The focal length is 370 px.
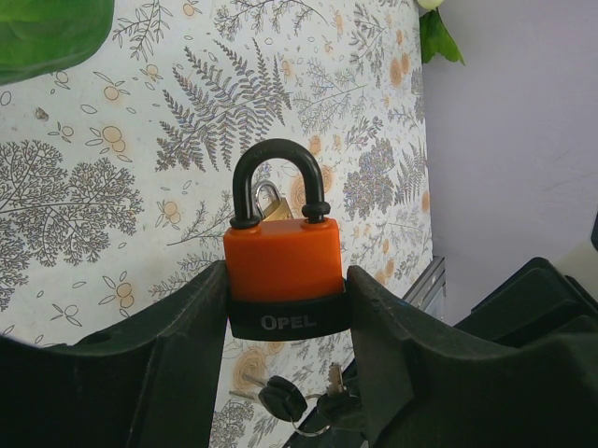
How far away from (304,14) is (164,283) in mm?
283

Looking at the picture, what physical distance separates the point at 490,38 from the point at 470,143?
16.2 cm

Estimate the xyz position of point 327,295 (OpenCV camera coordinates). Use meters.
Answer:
(0.013, 0.024, 0.132)

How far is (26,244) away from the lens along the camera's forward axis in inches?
7.35

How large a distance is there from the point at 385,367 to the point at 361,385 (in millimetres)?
34

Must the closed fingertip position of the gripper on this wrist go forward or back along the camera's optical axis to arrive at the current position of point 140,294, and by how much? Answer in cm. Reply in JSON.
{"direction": "forward", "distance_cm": 8.9}

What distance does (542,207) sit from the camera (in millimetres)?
603

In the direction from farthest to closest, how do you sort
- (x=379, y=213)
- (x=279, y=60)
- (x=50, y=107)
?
1. (x=379, y=213)
2. (x=279, y=60)
3. (x=50, y=107)

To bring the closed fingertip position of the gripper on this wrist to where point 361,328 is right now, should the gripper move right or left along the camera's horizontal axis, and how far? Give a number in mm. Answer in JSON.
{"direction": "right", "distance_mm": 24}

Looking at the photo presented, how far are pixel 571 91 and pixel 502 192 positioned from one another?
0.176 metres

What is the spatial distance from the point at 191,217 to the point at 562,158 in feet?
1.916

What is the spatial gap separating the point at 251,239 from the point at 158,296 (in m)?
0.151

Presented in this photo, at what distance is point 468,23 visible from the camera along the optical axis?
1.873ft

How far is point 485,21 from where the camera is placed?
1.829 feet

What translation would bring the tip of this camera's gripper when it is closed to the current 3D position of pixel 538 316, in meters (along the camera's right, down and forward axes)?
(0.113, 0.023, 0.015)

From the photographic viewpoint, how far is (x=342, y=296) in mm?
134

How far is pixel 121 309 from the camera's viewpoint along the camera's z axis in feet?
0.751

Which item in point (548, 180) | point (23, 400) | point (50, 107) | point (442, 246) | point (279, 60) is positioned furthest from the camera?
point (442, 246)

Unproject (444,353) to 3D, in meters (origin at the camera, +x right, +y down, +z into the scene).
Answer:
(0.025, 0.021, 0.061)

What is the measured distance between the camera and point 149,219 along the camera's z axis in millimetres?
240

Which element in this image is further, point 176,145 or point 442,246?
point 442,246

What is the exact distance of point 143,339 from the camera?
2.91 inches

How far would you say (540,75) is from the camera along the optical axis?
1.779 feet

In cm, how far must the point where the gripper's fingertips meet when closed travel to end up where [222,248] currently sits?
15.1

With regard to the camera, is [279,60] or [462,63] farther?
[462,63]

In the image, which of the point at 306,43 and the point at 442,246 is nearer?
the point at 306,43

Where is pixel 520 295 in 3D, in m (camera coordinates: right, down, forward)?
(0.110, 0.033, 0.174)
